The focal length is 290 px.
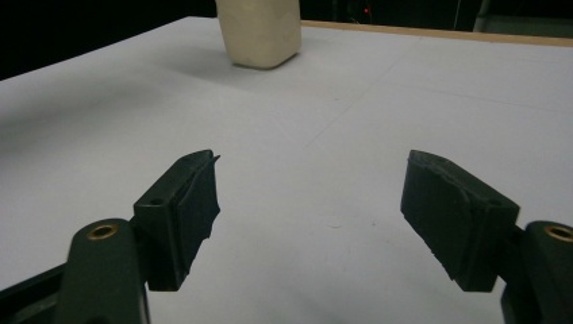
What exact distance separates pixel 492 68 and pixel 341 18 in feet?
5.374

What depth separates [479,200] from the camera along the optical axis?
69mm

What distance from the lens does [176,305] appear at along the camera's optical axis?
14.4cm

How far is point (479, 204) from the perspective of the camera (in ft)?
0.226

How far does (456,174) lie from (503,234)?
0.062 feet

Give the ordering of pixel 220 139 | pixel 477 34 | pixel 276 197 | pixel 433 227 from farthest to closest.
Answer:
pixel 477 34, pixel 220 139, pixel 276 197, pixel 433 227

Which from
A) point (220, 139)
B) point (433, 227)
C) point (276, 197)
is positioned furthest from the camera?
point (220, 139)

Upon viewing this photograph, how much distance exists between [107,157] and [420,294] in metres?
0.255

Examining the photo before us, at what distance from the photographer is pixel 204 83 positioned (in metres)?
0.352

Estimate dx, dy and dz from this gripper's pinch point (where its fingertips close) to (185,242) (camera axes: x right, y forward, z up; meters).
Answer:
(-0.034, -0.037, -0.014)

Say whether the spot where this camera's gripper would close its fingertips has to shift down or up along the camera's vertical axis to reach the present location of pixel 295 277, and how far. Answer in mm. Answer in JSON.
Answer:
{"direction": "down", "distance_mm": 52}

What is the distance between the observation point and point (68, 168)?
24.6cm

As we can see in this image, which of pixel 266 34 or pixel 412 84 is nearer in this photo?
pixel 412 84

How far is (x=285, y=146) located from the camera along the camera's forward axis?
0.234m

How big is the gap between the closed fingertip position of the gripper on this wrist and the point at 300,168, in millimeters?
99

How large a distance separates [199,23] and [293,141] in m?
0.477

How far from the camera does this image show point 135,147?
259 millimetres

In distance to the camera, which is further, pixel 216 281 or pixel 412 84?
pixel 412 84

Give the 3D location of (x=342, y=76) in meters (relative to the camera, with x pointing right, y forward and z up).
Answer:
(0.062, 0.322, 0.094)

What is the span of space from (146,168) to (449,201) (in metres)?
0.219

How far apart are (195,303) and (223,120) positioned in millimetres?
172

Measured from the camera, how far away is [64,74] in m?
0.436

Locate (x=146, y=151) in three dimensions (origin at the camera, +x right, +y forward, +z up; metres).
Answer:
(-0.120, 0.251, 0.009)

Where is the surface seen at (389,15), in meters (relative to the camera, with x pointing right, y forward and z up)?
(0.585, 1.647, 0.826)

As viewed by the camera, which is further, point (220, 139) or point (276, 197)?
point (220, 139)

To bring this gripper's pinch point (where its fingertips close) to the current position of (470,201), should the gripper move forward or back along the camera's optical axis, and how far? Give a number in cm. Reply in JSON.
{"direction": "back", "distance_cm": 4.1}

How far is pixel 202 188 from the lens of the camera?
0.279ft
